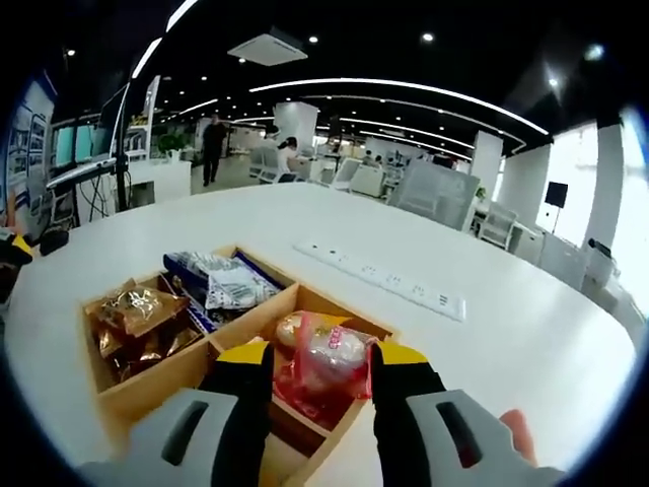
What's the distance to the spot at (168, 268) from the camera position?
about 15.5 centimetres
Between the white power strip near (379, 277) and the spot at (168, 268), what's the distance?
about 27.7 centimetres
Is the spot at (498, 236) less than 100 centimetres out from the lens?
no
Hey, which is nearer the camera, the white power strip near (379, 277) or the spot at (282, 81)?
the white power strip near (379, 277)
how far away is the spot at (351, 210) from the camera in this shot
about 66.2 centimetres
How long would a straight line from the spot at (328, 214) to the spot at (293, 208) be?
about 9.6 centimetres
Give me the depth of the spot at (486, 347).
about 19.0 centimetres
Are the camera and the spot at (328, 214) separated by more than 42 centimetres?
yes
